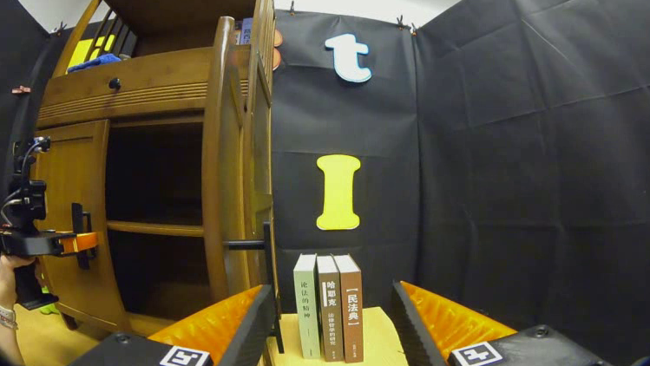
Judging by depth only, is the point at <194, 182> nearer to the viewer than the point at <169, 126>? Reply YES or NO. NO
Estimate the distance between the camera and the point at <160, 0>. approx. 61.2 centimeters
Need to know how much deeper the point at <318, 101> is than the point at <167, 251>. approx. 29.4 centimeters
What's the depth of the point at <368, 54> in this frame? approx. 113.1 centimeters
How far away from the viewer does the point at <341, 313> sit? approx. 52.0 centimeters
